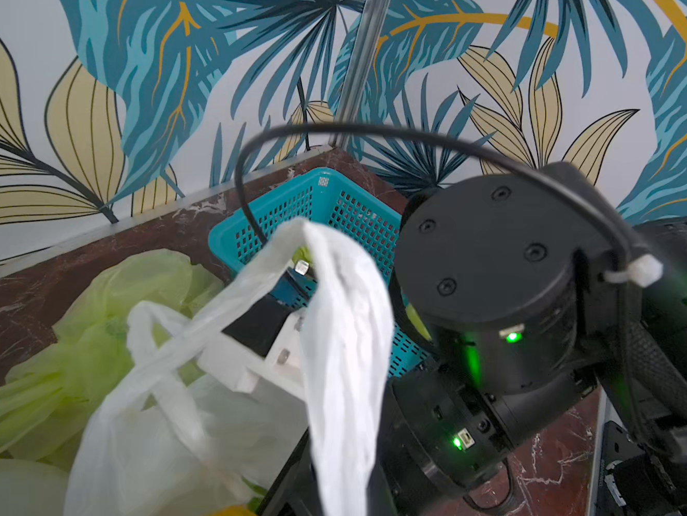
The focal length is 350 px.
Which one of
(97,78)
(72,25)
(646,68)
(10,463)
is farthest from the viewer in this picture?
(646,68)

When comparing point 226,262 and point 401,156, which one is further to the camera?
point 401,156

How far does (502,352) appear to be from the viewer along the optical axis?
0.109m

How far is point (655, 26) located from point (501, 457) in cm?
64.4

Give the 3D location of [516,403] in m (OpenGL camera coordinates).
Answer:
(0.075, -0.059, -0.146)

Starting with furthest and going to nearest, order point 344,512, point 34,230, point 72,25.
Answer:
1. point 34,230
2. point 72,25
3. point 344,512

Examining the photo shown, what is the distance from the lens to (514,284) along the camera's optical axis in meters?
0.102

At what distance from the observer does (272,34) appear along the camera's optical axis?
58.2cm

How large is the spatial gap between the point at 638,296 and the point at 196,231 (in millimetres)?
550

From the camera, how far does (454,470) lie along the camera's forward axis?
0.488ft

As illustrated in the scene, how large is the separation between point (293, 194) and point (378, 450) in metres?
0.415

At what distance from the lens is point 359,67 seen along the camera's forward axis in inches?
30.68

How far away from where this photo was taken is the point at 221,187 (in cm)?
66.0

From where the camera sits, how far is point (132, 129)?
19.12 inches

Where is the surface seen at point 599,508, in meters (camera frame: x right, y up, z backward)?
(0.338, -0.309, -0.435)

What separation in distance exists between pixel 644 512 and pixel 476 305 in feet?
1.808

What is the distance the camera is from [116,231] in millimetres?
528

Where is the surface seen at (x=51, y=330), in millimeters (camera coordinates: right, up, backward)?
(-321, -76, -395)

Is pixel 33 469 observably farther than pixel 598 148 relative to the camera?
No

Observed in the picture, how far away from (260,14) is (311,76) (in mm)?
180

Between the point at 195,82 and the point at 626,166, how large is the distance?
698 mm

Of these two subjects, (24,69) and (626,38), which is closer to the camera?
(24,69)

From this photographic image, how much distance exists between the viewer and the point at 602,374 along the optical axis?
0.143 metres
